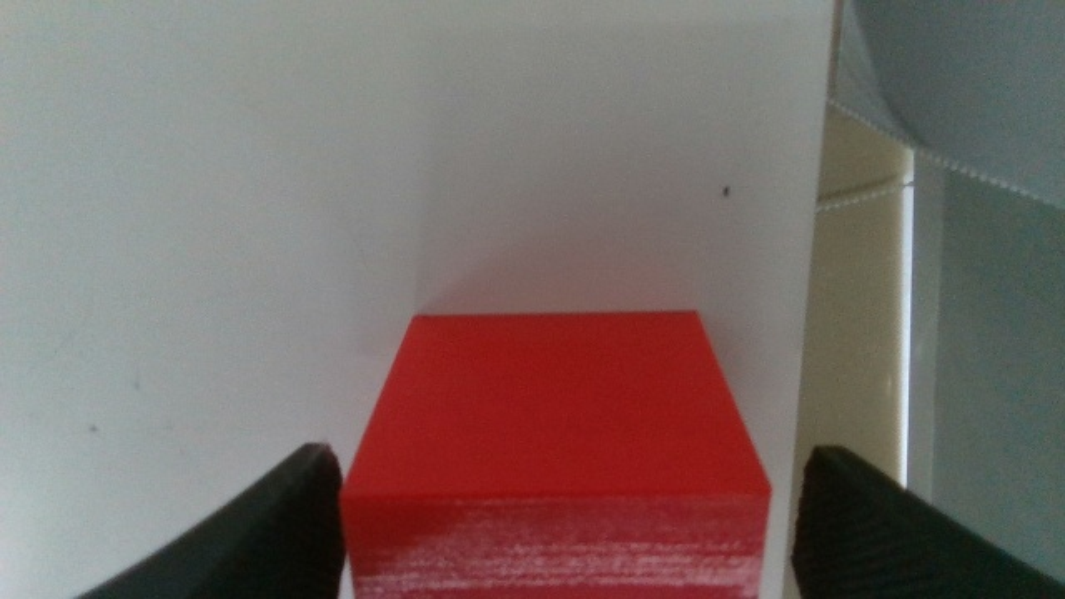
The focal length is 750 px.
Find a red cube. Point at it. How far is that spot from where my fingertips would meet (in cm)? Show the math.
Where the fingertips would meet: at (574, 499), depth: about 11.9 cm
Red cube: at (556, 476), depth: about 8.9 cm
Ahead = object depth - fingertip depth = 8.9 - 11.9 = -3.0 cm
Right of the fingertips: about -0.4 cm
Down from the fingertips: about -1.1 cm
Distance = sqrt(ahead^2 + right^2 + down^2) = sqrt((-3.0)^2 + (-0.4)^2 + (-1.1)^2) = 3.2 cm
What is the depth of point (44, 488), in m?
0.151
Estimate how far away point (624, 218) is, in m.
0.126
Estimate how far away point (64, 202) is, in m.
0.132
